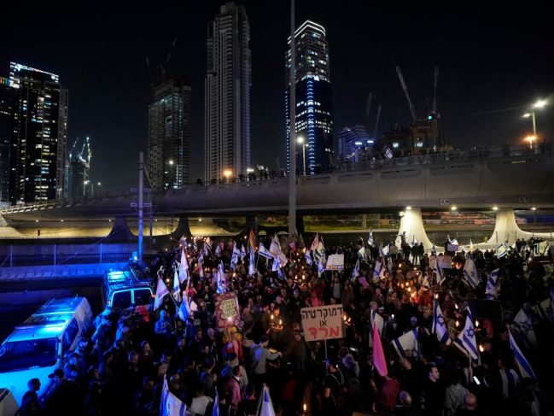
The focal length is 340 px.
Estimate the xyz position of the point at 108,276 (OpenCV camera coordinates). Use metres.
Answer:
(-7.59, 3.08, 15.52)

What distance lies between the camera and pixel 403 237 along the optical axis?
30.2 meters

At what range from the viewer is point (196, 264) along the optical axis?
1777cm

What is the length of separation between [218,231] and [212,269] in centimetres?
5361

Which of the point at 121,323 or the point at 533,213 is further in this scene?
the point at 533,213

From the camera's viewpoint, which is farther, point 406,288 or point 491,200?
point 491,200

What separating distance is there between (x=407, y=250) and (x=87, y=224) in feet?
179

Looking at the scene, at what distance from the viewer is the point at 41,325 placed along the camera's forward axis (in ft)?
28.5

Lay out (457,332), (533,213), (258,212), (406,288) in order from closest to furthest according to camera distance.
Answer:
(457,332) < (406,288) < (258,212) < (533,213)

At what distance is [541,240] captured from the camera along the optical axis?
89.2 feet

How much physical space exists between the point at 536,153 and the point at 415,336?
23.5 m

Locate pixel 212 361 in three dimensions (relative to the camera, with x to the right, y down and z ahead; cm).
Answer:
(-118, 284, 635)

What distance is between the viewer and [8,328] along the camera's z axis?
1367 cm

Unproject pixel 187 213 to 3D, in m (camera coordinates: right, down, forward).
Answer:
(-11.94, 0.69, 45.80)

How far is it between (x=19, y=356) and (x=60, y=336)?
837 mm

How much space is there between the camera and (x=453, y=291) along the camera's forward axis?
11984 mm

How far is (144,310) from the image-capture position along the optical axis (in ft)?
36.4

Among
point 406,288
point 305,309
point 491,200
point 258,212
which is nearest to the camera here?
point 305,309

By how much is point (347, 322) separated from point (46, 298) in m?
15.0

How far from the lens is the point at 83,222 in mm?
58259

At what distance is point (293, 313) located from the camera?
35.2 ft

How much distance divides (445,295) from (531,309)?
226cm

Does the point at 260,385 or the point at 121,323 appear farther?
the point at 121,323
